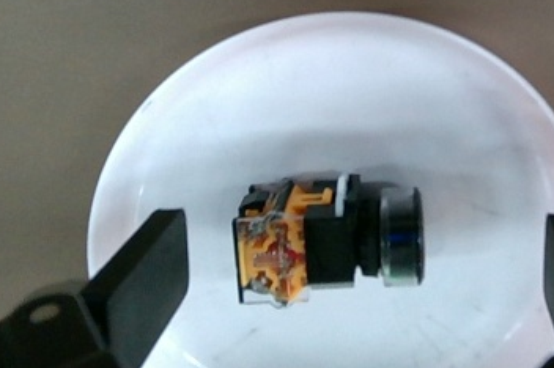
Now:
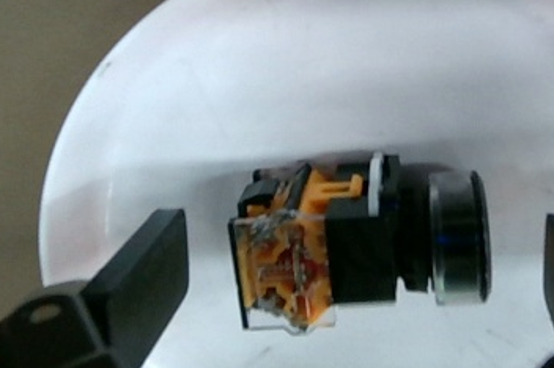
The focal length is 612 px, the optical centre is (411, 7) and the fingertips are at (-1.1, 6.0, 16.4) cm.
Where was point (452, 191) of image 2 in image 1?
[397, 201]
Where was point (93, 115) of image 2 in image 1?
[132, 140]
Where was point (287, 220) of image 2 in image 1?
[275, 219]
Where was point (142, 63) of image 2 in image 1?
[169, 103]
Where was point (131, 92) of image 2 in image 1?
[160, 123]
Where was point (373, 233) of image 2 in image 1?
[339, 230]
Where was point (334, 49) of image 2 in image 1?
[313, 93]
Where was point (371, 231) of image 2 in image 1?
[337, 229]
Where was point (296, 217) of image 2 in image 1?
[282, 217]
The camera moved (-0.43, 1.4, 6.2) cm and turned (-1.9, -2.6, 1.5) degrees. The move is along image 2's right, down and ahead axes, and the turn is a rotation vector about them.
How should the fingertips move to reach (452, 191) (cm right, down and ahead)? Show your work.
Match in image 1: (397, 201)
Lens distortion: small
With the camera's turn undone = (397, 201) rotated by (1.9, 2.6, -1.5) degrees = (430, 179)
Parallax in x = 430 − 452 = -22 px
Pixels from centre = 430 − 411 = 19 px
Depth = (focal length × move right − pixels from centre × move ahead) / parallax = (612 × (-0.43) − 19 × 6.2) / (-22) = (-263.16 − 117.8) / (-22) = -380.96 / (-22) = 17.3 cm
Right of the camera = (x − centre x) × depth / focal length = (452 − 411) × 17.3 / 612 = 1.2 cm
Down from the camera = (y − centre y) × depth / focal length = (191 − 7) × 17.3 / 612 = 5.2 cm
Offset = (right, down, depth) − fingertips = (1.2, 5.2, 17.3) − (-1.1, 6.0, 16.4) = (2.3, -0.8, 0.9) cm
If I closed now, would that point be between the fingertips? maybe
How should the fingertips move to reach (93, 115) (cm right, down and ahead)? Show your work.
Match in image 1: (132, 140)
Lens distortion: small
With the camera's turn undone = (132, 140) rotated by (1.9, 2.6, -1.5) degrees = (170, 123)
Parallax in x = 170 − 93 = 77 px
Pixels from centre = 170 − 411 = -241 px
Depth = (focal length × move right − pixels from centre × move ahead) / parallax = (612 × (-0.43) − (-241) × 6.2) / 77 = (-263.16 − (-1494.2)) / 77 = 1231.04 / 77 = 16.0 cm
Right of the camera = (x − centre x) × depth / focal length = (93 − 411) × 16.0 / 612 = -8.3 cm
Down from the camera = (y − centre y) × depth / focal length = (115 − 7) × 16.0 / 612 = 2.8 cm
Offset = (right, down, depth) − fingertips = (-8.3, 2.8, 16.0) − (-1.1, 6.0, 16.4) = (-7.2, -3.2, -0.4) cm
If I closed now, would that point be between the fingertips? no
